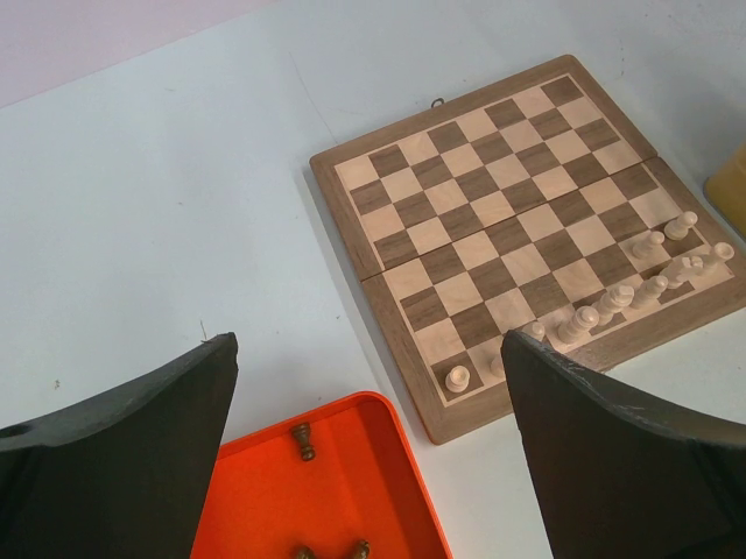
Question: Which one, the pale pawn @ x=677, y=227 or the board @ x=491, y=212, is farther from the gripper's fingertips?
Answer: pale pawn

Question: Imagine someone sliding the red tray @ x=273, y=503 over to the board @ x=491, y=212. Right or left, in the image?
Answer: right

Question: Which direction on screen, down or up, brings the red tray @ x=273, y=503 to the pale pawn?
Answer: up

